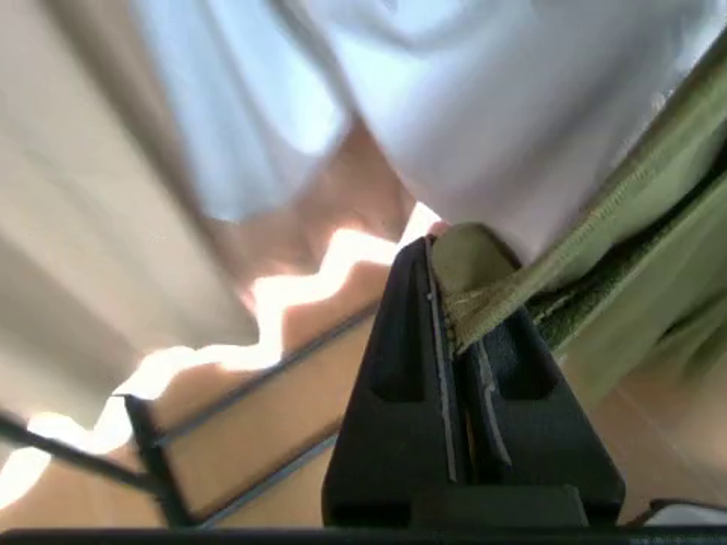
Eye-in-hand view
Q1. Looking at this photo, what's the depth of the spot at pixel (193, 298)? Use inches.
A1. 30.9

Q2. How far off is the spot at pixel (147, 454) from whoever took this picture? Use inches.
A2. 34.3

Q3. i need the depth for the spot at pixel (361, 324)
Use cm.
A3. 97.1

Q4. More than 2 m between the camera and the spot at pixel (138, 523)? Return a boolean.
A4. false

